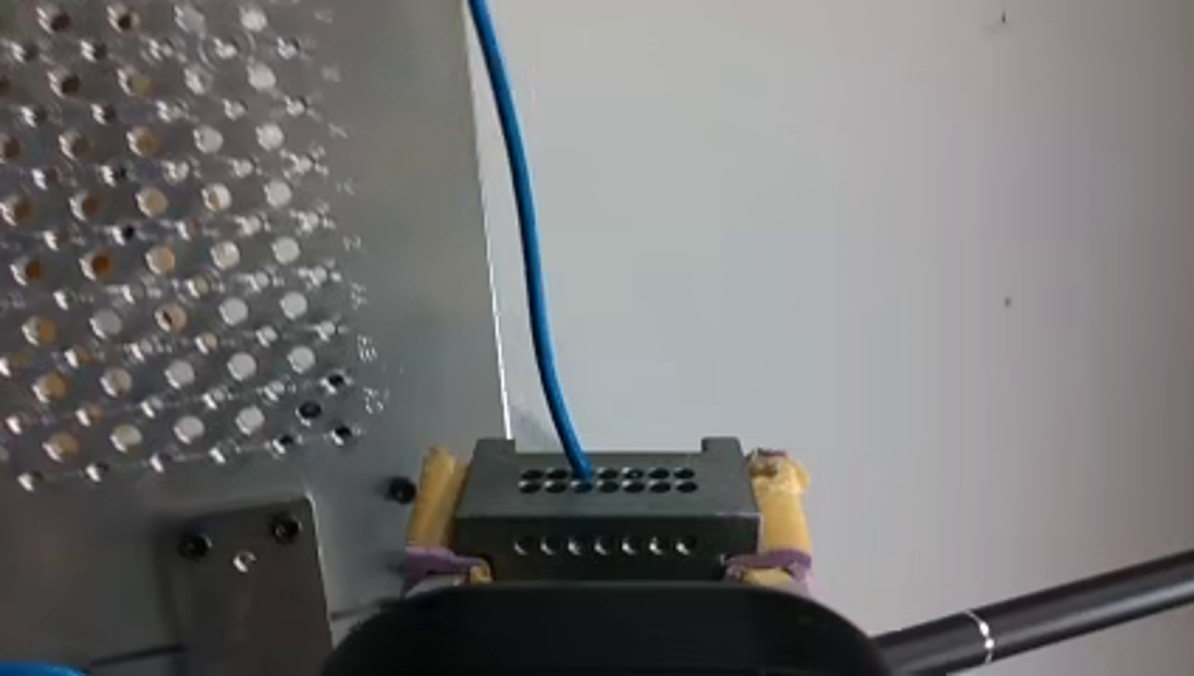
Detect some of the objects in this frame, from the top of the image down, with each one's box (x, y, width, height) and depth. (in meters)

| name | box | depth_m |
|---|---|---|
| perforated metal plate | [0, 0, 504, 665] | 0.299 |
| black metal bracket | [161, 499, 171, 177] | 0.308 |
| black rod | [876, 549, 318, 124] | 0.465 |

